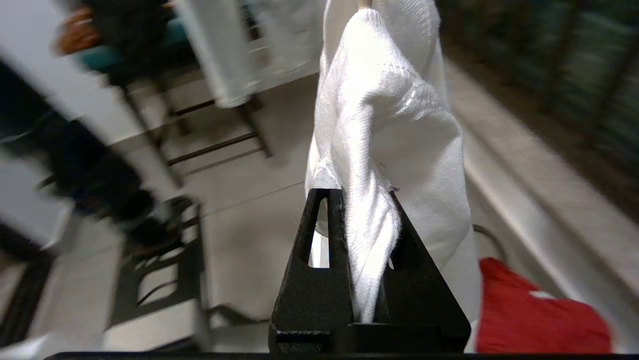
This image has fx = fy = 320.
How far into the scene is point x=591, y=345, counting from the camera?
41.0cm
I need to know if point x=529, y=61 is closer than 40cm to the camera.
no
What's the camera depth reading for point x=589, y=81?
61.8cm
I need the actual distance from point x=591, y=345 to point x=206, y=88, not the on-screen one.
162.3cm
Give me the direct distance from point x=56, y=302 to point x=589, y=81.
175.9cm
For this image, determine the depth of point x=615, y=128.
60.3cm
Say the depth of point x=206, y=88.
157.9cm
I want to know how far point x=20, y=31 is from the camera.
127.1cm
